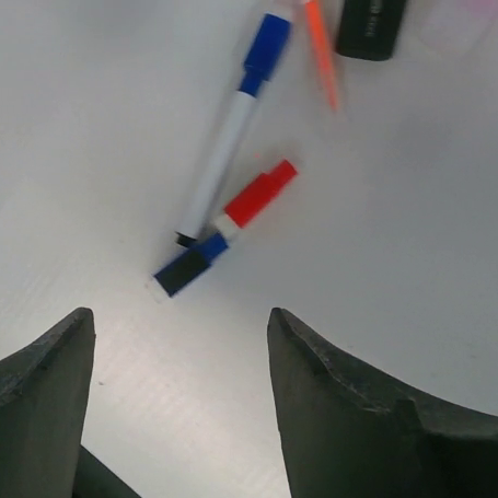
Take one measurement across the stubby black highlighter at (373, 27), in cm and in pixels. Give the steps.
Real span ≈ 2.5 cm
Edges: (339, 21), (399, 33)
Span in pixels = √((399 - 339)² + (33 - 21)²) = 61 px
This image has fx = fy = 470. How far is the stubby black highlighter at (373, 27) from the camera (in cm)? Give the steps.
Distance = focal length × real span / span in pixels = 470 × 2.5 / 61 = 19.3 cm
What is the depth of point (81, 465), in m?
0.234
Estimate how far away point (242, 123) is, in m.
0.208
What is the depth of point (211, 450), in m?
0.223
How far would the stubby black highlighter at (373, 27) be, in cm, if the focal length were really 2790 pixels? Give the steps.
Distance = focal length × real span / span in pixels = 2790 × 2.5 / 61 = 114.3 cm
